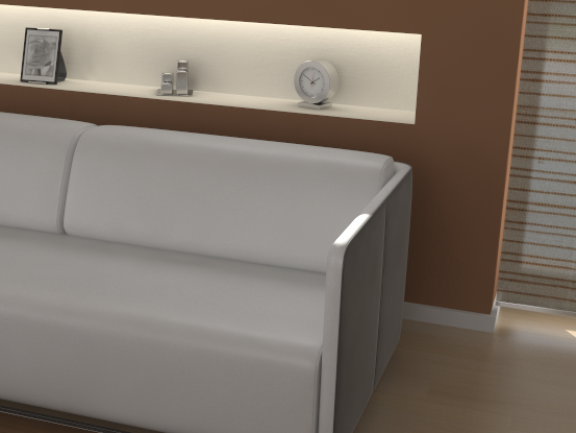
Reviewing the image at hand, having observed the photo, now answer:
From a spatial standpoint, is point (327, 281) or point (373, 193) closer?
point (327, 281)

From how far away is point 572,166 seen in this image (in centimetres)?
320

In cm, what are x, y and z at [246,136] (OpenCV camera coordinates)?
(-16, -30, 346)

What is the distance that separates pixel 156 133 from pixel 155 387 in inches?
38.3

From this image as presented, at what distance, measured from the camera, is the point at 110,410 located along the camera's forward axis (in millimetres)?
2502

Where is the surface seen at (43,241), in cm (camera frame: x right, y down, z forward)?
(-79, 8, 301)

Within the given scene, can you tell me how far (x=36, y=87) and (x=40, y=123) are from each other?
0.58 meters

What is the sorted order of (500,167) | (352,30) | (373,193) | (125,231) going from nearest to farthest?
(373,193)
(125,231)
(500,167)
(352,30)

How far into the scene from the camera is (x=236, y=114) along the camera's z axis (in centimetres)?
345

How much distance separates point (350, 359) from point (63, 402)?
0.81 metres

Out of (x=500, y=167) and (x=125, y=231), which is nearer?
(x=125, y=231)

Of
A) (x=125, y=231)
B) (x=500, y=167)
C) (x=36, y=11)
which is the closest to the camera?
(x=125, y=231)

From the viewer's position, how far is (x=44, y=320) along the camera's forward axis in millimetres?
2493

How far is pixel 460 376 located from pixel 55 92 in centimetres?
191

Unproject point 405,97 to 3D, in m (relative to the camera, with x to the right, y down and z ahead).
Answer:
(0.45, -0.45, 3.49)

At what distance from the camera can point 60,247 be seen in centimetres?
295

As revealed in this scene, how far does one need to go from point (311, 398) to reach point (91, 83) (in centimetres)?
201

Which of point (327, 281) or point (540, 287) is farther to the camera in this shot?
point (540, 287)

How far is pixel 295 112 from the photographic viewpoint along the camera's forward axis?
3.39m

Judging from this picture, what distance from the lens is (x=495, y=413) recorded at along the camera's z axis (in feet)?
9.12

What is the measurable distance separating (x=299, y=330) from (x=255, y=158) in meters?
0.71

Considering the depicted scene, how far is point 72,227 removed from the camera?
10.0ft

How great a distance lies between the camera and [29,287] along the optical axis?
259 cm
